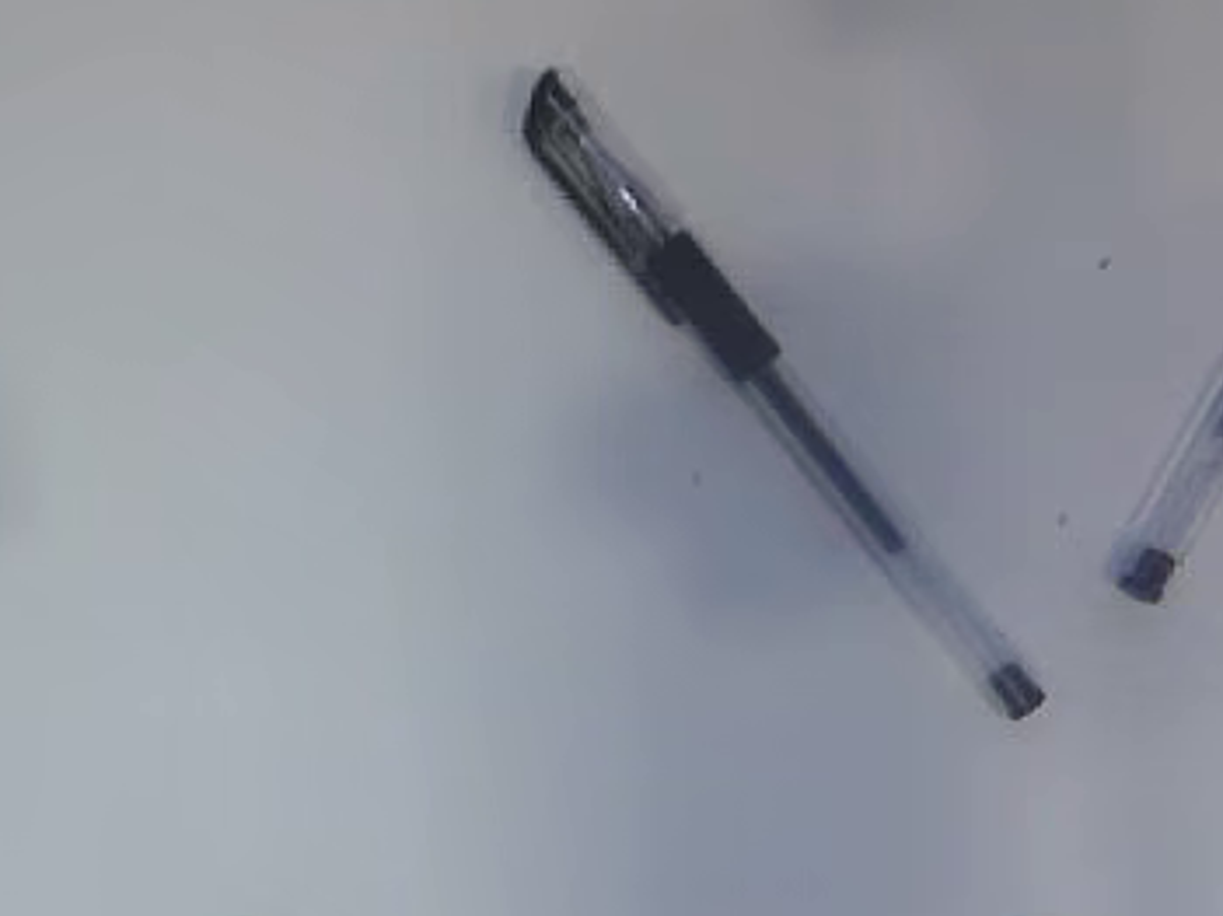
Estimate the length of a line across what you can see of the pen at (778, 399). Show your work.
True size ≈ 15.0 cm
Edge pixels: (532, 96), (1032, 712)
Apparent size = √((1032 - 532)² + (712 - 96)²) = 793 px
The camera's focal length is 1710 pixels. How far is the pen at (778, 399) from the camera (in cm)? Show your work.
Depth = focal length · true size / apparent size = 1710 · 15.0 / 793 = 32.3 cm
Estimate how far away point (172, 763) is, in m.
0.309
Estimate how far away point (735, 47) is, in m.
0.335
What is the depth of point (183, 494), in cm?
31.3
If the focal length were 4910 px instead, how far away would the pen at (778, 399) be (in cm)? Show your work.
Depth = focal length · true size / apparent size = 4910 · 15.0 / 793 = 92.9 cm
